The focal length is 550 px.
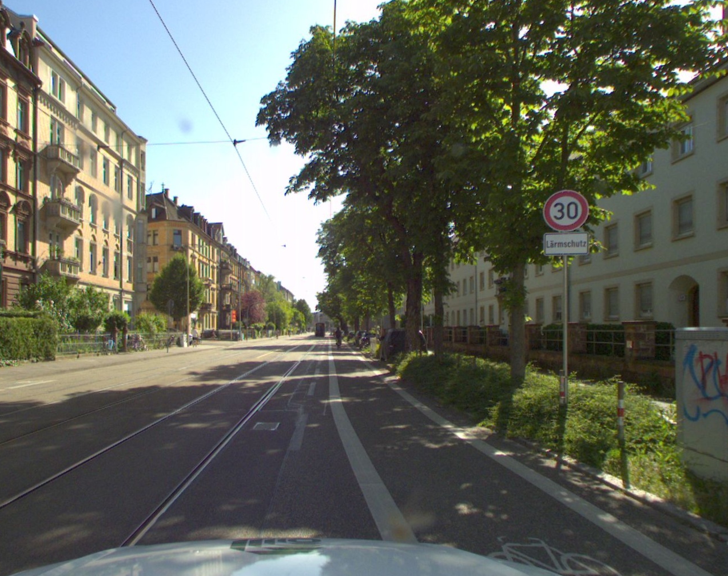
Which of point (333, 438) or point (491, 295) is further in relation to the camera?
point (491, 295)

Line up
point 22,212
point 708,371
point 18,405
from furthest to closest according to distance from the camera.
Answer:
point 22,212
point 18,405
point 708,371

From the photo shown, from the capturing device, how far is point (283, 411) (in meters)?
9.75

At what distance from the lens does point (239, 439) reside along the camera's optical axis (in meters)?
7.28

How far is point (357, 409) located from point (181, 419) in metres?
3.21

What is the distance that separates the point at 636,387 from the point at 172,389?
31.0 feet

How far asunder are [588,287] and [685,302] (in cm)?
738

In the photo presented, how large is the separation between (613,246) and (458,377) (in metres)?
20.1

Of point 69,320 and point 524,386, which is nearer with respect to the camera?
point 524,386

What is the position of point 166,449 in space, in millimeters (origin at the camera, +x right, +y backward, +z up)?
(-2474, -6454, -1981)

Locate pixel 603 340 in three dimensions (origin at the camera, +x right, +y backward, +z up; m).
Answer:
(7.50, -19.62, -1.76)

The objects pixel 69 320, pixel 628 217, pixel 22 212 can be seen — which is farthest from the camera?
pixel 22 212

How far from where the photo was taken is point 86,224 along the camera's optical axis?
40.0 m

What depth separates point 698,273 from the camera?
22931mm

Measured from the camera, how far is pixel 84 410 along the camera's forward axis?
9251 millimetres

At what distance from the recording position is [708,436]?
602 centimetres

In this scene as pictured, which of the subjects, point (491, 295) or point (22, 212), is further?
point (491, 295)

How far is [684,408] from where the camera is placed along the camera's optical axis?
6358mm

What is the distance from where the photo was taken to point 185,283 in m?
55.0

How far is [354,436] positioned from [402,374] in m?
10.6

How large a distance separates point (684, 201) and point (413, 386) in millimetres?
15252

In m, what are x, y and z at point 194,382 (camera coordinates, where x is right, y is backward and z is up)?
(-4.77, -14.68, -2.57)

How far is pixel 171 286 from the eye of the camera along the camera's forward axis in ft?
179
